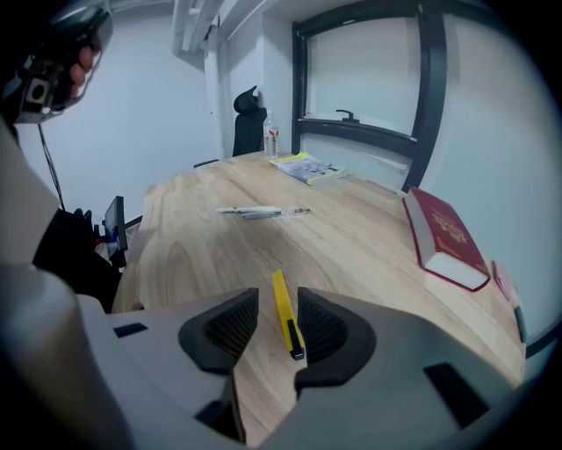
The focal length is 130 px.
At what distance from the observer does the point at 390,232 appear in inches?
8.74

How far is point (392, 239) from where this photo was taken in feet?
0.683

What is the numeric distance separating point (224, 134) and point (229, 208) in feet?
4.577

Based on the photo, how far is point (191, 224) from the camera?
0.253 m

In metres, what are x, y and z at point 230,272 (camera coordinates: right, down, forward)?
(-0.067, 0.071, 0.172)

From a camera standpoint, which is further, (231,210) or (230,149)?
(230,149)

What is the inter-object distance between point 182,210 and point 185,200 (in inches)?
2.14

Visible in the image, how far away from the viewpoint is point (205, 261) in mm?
184

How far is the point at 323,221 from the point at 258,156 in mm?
580

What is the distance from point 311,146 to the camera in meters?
1.012

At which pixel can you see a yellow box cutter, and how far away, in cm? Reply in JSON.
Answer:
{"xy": [285, 317], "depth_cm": 12.4}

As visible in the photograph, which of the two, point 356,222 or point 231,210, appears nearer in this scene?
point 356,222

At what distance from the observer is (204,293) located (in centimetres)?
14.6

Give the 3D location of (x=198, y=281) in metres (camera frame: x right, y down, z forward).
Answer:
(-0.112, 0.083, 0.159)

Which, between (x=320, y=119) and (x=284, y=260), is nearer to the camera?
(x=284, y=260)

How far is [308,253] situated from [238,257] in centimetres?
10.7

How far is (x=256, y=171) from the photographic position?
0.478 metres

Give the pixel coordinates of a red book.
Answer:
(448, 233)

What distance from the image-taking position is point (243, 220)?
260 mm
